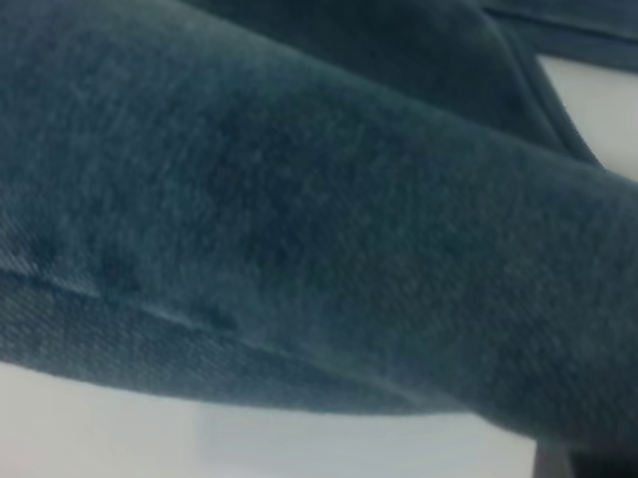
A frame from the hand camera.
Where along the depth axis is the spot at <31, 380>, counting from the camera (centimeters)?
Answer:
24.5 cm from the camera.
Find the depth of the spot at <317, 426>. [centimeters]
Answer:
Somewhere near 25.2 cm.
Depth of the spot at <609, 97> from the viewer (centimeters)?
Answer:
The camera is 24.8 cm from the spot at <609, 97>.
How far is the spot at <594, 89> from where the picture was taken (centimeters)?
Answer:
The camera is 24.7 cm from the spot at <594, 89>.
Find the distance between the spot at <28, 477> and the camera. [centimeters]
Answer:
The depth is 24.8 cm.
